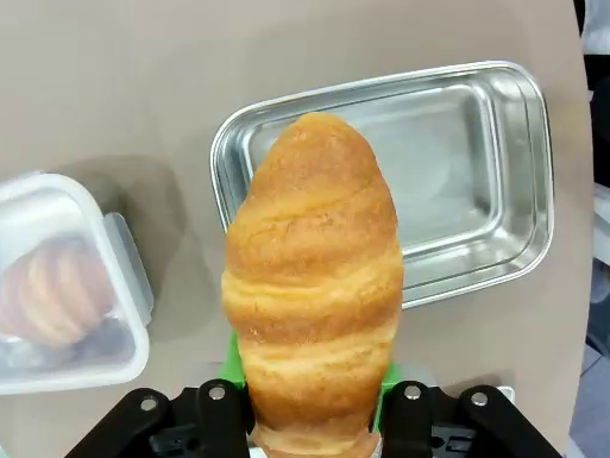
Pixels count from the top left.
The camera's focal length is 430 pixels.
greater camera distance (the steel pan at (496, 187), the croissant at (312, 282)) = the steel pan
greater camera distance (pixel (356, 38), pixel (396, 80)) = pixel (356, 38)
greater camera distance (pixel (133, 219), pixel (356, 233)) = pixel (133, 219)
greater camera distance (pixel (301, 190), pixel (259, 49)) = pixel (259, 49)
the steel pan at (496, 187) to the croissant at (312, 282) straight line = 21.4 centimeters
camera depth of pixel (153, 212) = 27.0 centimeters
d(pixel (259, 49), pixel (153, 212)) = 12.4 centimeters
